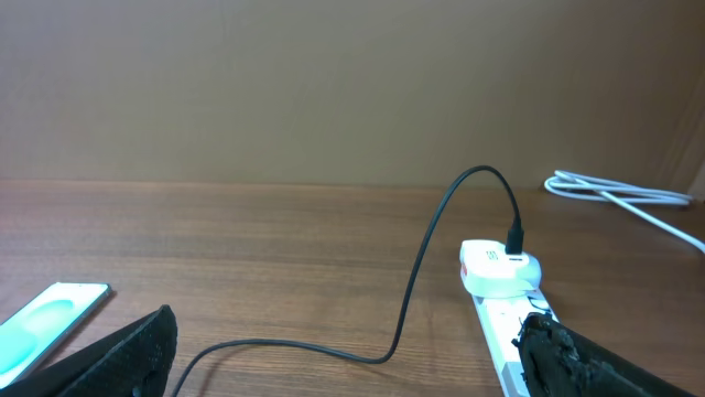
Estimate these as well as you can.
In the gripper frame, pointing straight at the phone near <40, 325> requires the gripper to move down.
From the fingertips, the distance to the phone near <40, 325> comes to 381 mm.
